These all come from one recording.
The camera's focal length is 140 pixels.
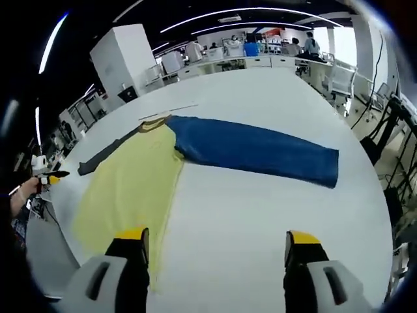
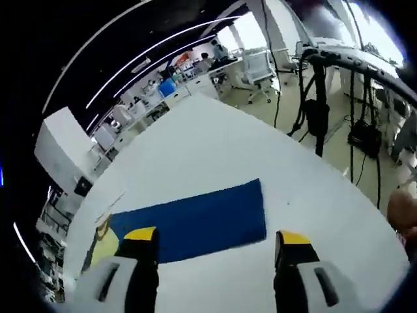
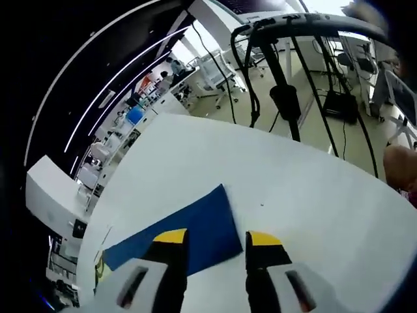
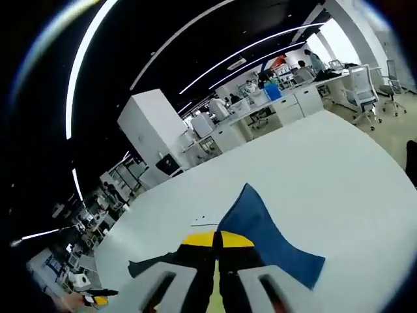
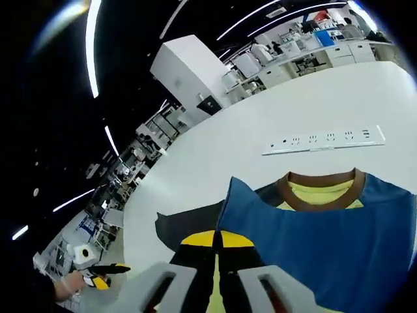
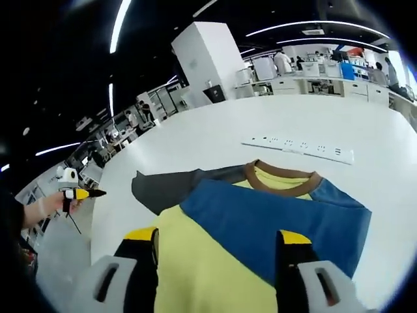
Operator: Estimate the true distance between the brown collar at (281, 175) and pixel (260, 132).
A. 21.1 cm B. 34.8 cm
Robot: A
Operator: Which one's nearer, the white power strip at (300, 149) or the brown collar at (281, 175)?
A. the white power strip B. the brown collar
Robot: B
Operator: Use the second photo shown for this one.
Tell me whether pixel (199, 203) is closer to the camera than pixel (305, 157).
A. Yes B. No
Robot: B
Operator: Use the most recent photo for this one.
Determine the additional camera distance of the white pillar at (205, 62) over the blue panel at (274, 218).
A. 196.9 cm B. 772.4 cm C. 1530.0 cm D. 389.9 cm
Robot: A
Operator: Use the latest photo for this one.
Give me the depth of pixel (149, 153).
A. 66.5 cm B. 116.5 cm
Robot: A
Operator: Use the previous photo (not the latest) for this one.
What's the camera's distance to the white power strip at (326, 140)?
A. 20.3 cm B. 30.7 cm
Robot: A
